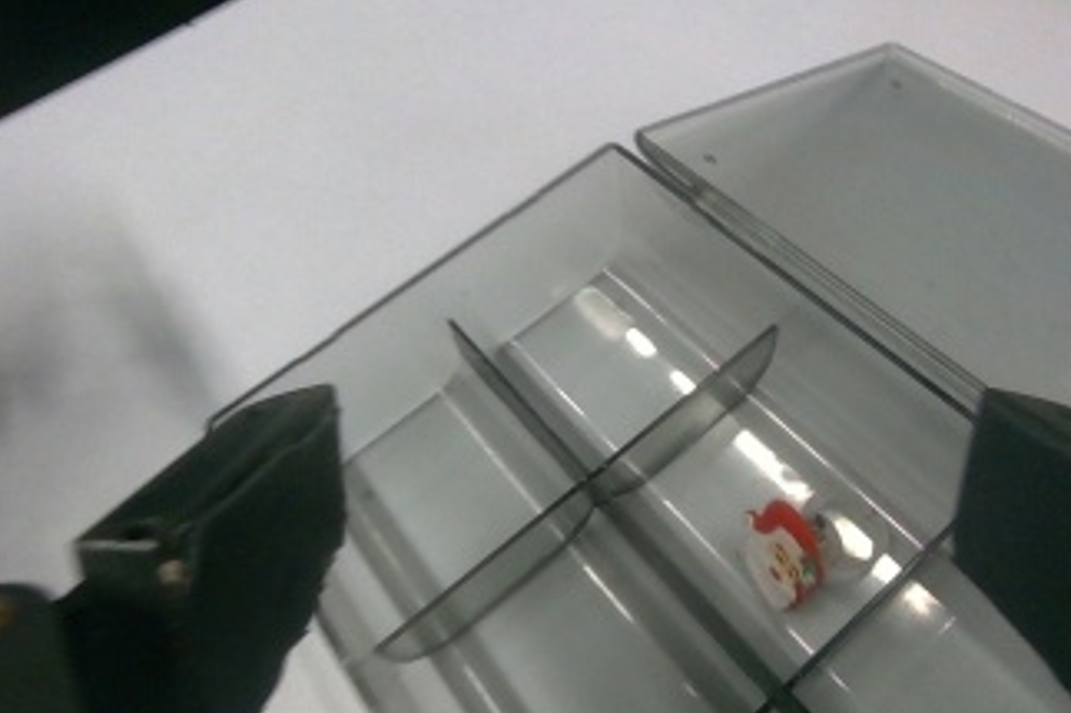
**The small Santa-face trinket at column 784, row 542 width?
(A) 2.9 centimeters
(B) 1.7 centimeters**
B

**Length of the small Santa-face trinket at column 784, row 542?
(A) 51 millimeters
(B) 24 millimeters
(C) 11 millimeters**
B

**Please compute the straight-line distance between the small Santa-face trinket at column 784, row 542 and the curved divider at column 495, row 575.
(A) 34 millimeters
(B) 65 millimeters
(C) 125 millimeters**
B

